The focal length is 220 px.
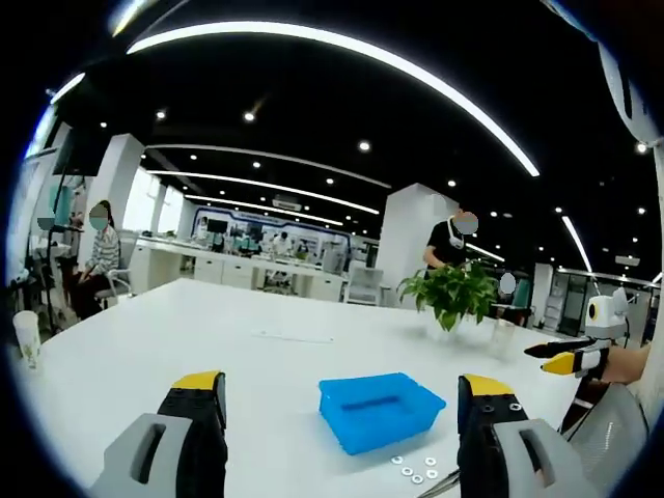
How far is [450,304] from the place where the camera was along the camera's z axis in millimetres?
711

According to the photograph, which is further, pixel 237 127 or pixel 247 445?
pixel 237 127

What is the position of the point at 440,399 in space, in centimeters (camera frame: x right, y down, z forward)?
(14.9, 20.1, 27.5)

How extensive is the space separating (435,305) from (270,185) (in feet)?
15.874

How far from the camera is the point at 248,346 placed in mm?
459

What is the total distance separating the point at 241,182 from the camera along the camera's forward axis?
14.554 ft

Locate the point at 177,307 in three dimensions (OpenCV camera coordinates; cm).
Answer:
(-52.7, 11.6, 54.0)

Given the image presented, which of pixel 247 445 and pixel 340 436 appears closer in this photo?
pixel 247 445

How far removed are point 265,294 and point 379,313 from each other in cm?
59.2

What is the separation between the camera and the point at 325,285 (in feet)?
9.408

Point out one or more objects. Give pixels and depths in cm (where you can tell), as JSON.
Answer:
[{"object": "washers", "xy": [408, 471]}, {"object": "container", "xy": [376, 409], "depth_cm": 31.2}]

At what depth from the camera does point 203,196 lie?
16.741 feet

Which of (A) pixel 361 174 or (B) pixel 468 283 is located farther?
(A) pixel 361 174

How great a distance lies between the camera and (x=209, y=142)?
107.84 inches

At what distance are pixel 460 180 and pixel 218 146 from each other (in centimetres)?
409.2

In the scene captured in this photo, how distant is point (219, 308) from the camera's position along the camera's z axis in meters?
0.655

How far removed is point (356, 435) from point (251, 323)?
1.665 ft

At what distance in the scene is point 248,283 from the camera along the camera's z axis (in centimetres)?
248.3
